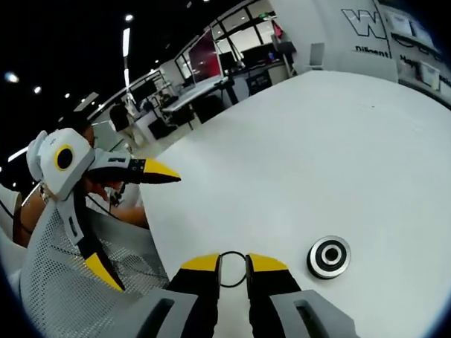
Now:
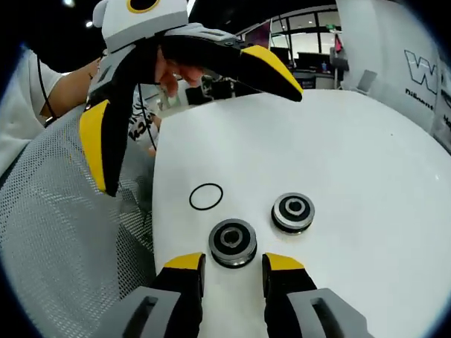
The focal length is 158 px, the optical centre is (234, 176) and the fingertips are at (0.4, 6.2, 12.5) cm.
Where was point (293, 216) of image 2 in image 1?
[330, 265]
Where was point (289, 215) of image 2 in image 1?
[326, 266]
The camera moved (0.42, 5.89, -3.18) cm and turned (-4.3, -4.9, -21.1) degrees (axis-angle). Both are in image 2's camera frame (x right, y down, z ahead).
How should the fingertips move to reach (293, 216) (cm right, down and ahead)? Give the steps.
Same point in image 1: (330, 265)
Lens distortion: too large to triangulate
Depth by eye: about 13.4 cm
Right of the camera: about 5.4 cm
Down from the camera: about 3.6 cm
From the fingertips = (right, down, depth) - fingertips = (5.4, 3.6, 13.4) - (0.4, 6.2, 12.5) = (5.0, -2.6, 0.9) cm
Between the fingers? no
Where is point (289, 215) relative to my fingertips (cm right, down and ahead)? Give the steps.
Same point in image 1: (326, 266)
Lens distortion: too large to triangulate
Depth by eye: about 13.6 cm
Right of the camera: about 5.1 cm
Down from the camera: about 3.6 cm
From the fingertips = (right, down, depth) - fingertips = (5.1, 3.6, 13.6) - (0.4, 6.2, 12.5) = (4.7, -2.6, 1.1) cm
Between the fingers? no
